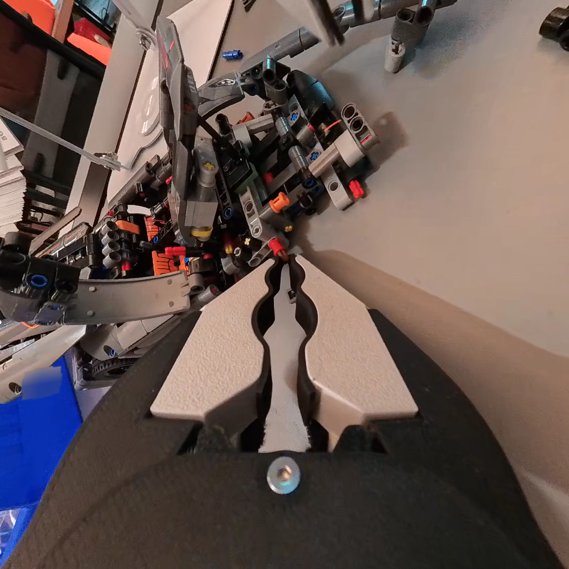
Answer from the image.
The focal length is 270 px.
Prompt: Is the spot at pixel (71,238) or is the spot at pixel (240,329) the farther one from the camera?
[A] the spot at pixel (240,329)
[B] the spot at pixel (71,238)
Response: [B] the spot at pixel (71,238)

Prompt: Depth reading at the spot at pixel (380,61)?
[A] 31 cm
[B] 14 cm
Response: [B] 14 cm

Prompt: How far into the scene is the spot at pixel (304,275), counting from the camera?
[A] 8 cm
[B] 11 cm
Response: [B] 11 cm

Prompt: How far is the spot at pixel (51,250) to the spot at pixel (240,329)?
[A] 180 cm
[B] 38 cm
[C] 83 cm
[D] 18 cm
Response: [D] 18 cm

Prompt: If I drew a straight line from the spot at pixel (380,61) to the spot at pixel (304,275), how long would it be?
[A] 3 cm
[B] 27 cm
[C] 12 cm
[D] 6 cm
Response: [C] 12 cm

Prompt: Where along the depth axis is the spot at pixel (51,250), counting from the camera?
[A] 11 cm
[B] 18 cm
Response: [B] 18 cm

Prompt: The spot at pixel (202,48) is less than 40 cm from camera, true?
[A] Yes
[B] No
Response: [A] Yes

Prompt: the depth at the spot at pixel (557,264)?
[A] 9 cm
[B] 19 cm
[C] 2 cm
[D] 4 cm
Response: [A] 9 cm

